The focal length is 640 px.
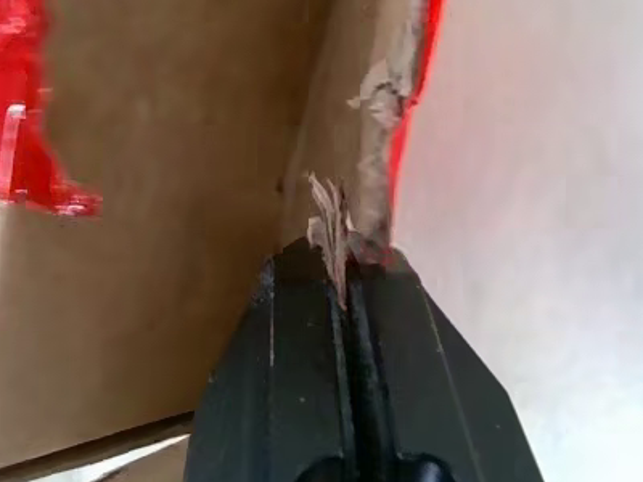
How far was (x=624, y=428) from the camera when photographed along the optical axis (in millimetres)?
100

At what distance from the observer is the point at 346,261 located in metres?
0.082

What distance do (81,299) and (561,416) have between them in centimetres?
7.7

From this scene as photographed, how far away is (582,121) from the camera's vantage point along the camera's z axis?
99 mm

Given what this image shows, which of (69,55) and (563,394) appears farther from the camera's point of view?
(563,394)

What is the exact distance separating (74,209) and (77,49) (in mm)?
21

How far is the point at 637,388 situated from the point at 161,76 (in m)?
0.085

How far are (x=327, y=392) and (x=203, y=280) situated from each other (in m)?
0.045

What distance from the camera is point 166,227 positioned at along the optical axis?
9.6 centimetres

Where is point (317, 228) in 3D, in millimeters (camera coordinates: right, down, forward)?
(-1, -2, 91)

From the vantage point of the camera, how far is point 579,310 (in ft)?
0.336

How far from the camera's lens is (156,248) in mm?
96

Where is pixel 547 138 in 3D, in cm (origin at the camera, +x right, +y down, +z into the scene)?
(3.6, -1.6, 10.1)

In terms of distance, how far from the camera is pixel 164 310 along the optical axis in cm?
9.9

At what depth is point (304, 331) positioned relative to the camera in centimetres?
6.9

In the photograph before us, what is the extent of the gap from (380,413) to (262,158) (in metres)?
0.055

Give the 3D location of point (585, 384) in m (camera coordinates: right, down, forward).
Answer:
(0.042, 0.023, 0.103)

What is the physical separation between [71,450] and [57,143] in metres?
0.046

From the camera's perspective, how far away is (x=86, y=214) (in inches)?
3.39
